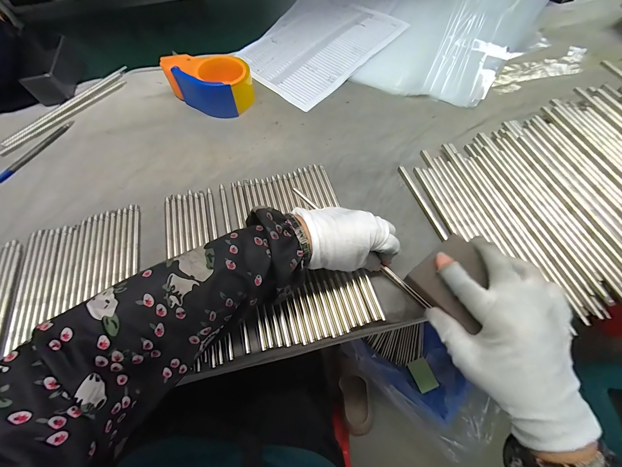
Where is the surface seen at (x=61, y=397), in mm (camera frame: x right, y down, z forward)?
(-146, 96, 156)

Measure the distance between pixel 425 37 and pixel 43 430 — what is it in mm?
686

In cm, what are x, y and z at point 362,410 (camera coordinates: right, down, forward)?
(15.3, 52.6, 79.1)

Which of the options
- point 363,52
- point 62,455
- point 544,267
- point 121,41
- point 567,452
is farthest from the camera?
point 121,41

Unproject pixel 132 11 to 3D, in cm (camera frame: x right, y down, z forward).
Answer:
(-41.4, -51.6, 61.7)

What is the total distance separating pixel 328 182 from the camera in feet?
1.226

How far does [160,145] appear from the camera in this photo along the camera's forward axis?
1.375ft

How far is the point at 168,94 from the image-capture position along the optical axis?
18.77 inches

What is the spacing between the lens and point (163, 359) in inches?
7.84

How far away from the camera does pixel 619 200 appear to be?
31.7 cm

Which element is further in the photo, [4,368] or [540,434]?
[540,434]

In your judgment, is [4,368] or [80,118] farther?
[80,118]

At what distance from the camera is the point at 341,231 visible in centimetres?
24.7

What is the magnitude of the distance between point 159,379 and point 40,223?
33.1cm

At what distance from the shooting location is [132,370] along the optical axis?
7.38 inches

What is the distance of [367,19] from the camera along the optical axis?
53.9 cm

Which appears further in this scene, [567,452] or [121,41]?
[121,41]

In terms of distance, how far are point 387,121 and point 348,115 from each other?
0.204 feet

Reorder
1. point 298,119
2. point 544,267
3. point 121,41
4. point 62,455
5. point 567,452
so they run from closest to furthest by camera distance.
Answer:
1. point 62,455
2. point 567,452
3. point 544,267
4. point 298,119
5. point 121,41

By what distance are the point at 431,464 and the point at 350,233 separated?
1.064 meters

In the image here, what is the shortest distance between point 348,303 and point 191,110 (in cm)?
41.6

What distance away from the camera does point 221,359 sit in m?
0.277

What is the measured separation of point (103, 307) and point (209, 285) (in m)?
0.067
